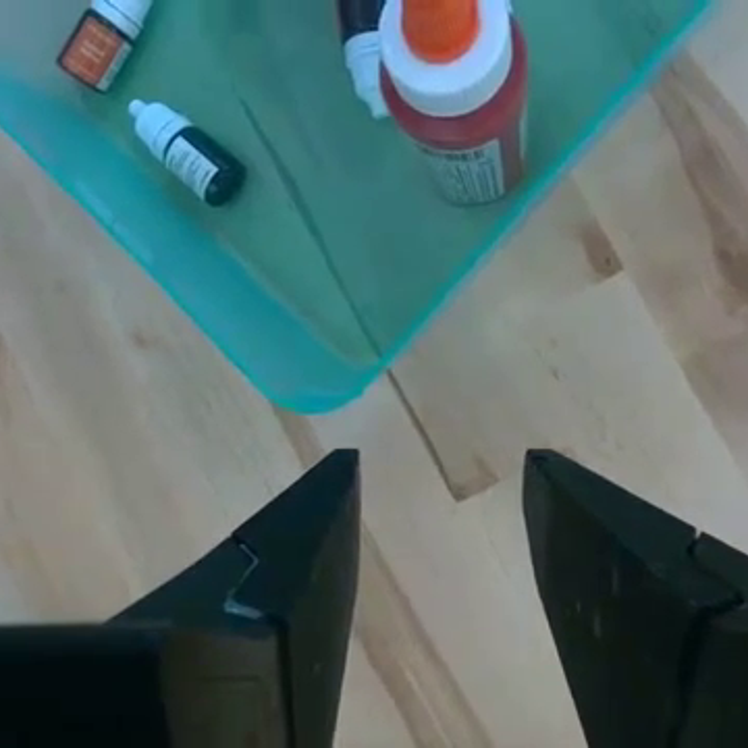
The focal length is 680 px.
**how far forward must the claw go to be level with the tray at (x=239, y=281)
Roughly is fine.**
15 centimeters

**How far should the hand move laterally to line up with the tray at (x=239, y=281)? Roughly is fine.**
7 centimeters to the left

